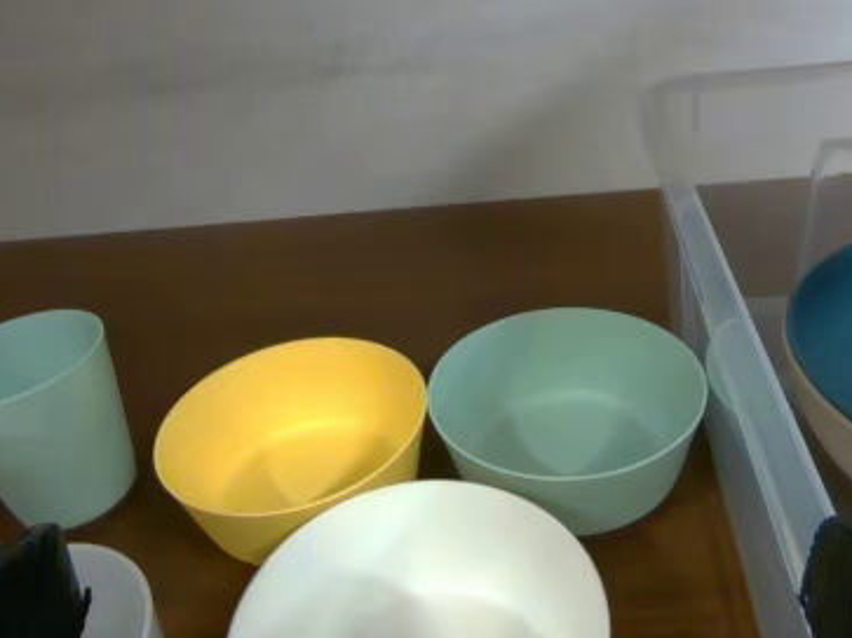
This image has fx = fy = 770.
Input: For a person facing the camera, which one is on their right, the pale green cup at x=55, y=456 or the mint cup at x=571, y=388?
Output: the pale green cup
Input: If this photo were rotated 90 degrees clockwise, would the pale green cup at x=55, y=456 end up above or below the mint cup at x=571, y=388?
Output: above
